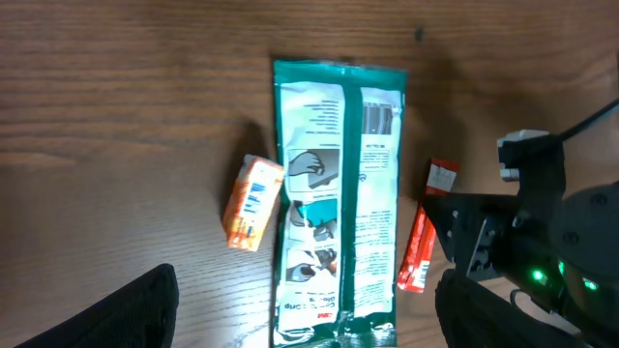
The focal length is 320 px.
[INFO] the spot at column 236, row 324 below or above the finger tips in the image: Below.
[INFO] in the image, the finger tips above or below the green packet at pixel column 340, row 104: Below.
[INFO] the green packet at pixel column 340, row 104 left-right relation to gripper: Right.
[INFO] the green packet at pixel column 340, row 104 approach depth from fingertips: 0.222 meters.
